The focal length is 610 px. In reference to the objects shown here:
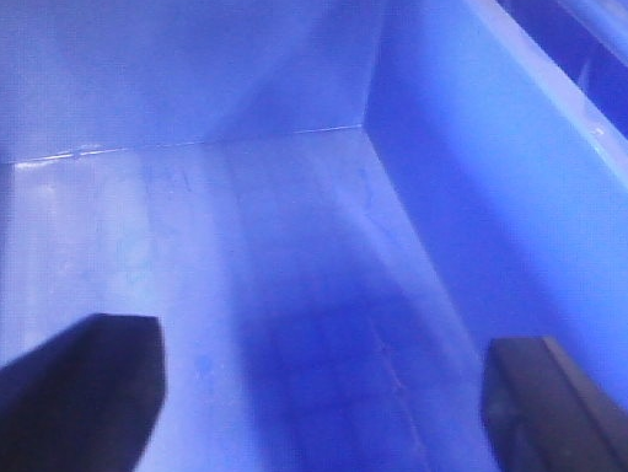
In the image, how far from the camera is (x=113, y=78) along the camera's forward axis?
0.43 metres

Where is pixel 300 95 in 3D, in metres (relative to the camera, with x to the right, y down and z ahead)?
(-0.011, -0.111, 0.478)

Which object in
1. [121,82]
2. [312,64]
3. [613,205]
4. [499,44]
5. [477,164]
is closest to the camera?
[613,205]

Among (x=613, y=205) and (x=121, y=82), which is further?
(x=121, y=82)

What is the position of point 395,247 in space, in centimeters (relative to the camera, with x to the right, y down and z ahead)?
(5.8, 0.8, 43.1)

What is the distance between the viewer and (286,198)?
18.06 inches

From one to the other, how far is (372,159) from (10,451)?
437 mm

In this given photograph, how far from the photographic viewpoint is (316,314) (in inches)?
15.40

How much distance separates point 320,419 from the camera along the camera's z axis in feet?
1.13

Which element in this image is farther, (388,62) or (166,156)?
(166,156)

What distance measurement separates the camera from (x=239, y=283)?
403 mm

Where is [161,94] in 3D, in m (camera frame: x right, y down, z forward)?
(-0.112, -0.104, 0.446)

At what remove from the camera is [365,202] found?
460 mm

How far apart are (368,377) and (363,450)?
4.4cm

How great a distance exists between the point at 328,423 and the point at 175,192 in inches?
8.22

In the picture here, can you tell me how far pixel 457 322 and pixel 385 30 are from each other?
218mm

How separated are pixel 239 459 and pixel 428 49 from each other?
10.53 inches

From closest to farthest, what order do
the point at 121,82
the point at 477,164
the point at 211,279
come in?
the point at 477,164, the point at 211,279, the point at 121,82

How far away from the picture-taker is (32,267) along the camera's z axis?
1.309 ft

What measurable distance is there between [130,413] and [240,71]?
0.39 meters

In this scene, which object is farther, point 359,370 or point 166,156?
point 166,156

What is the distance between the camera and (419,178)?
1.385 feet

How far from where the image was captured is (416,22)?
0.39m
